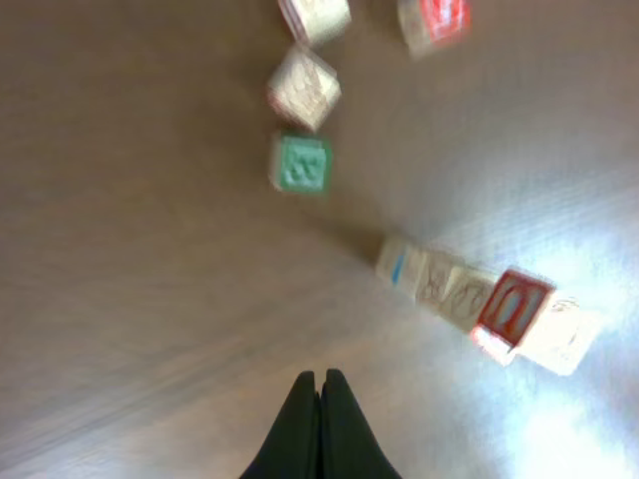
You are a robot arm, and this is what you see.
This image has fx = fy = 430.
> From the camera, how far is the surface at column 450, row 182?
30.7 cm
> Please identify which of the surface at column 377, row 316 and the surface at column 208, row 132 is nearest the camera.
The surface at column 208, row 132
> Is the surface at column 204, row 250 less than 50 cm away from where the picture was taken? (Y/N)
Y
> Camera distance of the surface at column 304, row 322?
30.0 cm
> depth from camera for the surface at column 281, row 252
28.6 cm
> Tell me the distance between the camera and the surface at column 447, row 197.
30.9 cm
